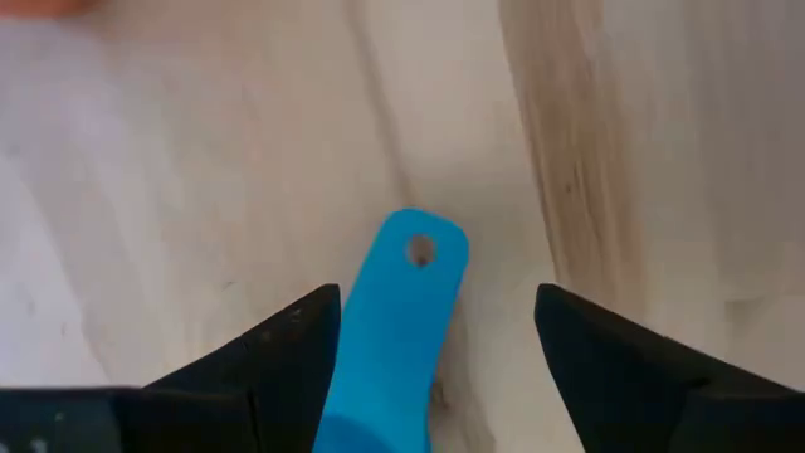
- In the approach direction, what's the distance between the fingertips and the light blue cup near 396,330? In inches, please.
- Roughly 0.4 inches
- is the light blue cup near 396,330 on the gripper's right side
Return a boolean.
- False
